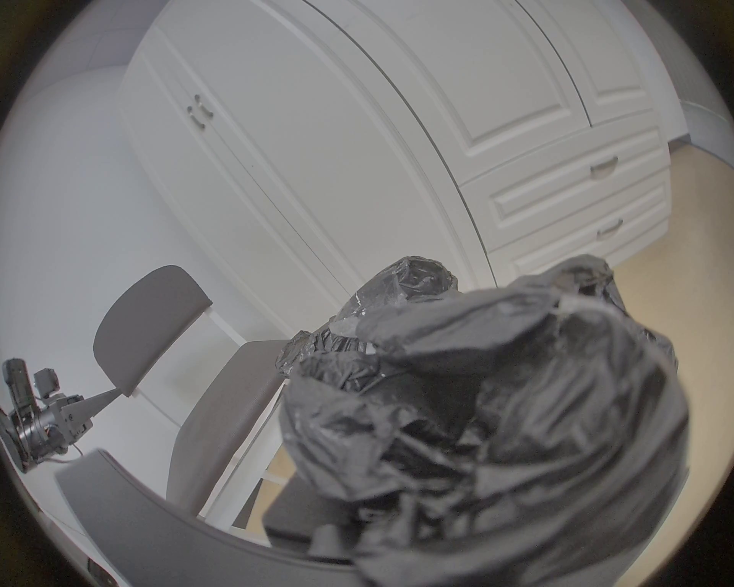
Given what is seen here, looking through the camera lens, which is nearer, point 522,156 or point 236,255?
point 522,156

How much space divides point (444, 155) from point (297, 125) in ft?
1.08

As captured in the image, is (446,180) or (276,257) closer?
(446,180)

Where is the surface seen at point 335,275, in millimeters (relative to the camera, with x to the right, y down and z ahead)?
(-93, -53, 580)

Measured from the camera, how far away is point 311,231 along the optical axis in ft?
1.66

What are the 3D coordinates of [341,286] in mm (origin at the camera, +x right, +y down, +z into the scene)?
(-77, -23, 599)

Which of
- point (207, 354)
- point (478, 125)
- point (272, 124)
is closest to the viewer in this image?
point (478, 125)

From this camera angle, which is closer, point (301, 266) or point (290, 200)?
point (290, 200)

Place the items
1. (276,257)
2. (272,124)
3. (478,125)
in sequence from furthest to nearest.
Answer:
(276,257) > (272,124) > (478,125)

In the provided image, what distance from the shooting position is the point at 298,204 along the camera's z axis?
466 millimetres

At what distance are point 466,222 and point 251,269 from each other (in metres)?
0.67

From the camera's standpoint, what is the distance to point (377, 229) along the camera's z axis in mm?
475

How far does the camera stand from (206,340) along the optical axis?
0.70m

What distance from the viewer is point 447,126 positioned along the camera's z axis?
1.011 ft

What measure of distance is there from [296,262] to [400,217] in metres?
0.33

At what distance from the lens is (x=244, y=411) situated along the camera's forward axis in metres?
0.22

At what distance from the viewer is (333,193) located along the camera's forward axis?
43.8 cm

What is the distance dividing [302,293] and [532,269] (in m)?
0.70

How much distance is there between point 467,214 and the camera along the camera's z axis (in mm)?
408

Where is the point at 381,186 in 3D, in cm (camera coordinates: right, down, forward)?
(3.4, -23.9, 41.1)

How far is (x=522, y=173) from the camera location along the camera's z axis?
0.32 metres

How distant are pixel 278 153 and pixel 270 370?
0.47m

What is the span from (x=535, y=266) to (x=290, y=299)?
77.0 centimetres
